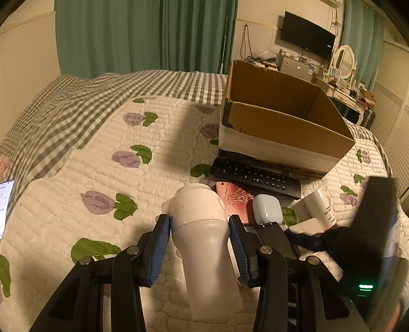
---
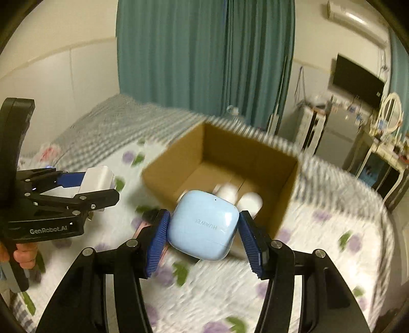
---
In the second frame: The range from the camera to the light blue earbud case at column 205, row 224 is 102 mm.
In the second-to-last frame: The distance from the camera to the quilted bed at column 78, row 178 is 177 mm.
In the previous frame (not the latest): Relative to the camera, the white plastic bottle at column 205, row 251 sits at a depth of 92 mm.
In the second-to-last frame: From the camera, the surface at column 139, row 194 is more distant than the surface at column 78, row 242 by 82 mm.
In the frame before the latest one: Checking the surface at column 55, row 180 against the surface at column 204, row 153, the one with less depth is the surface at column 55, row 180.
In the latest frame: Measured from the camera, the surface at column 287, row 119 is 1824 mm away.
